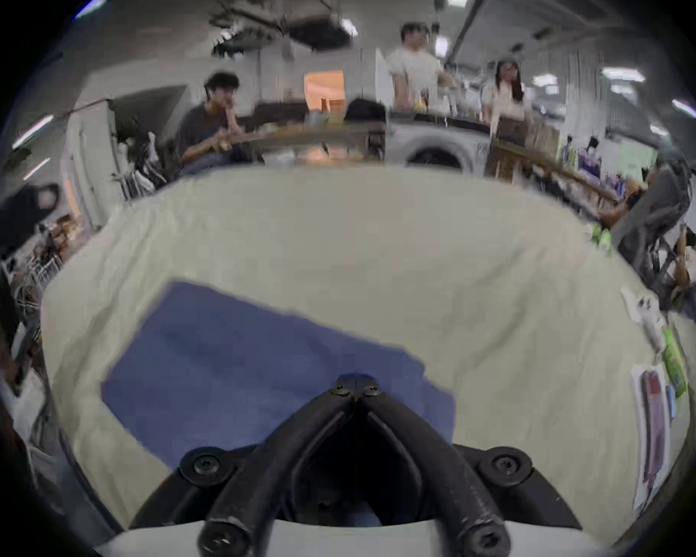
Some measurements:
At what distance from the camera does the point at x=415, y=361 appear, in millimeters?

Approx. 153 mm

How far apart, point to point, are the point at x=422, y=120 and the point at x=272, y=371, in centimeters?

Approx. 125.6 cm

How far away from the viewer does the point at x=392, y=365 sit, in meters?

Approx. 0.147 m

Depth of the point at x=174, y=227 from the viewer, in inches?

Approx. 14.7 in

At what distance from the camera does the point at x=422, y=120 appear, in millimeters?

Approx. 897 mm

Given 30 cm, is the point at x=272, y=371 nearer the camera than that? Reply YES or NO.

YES

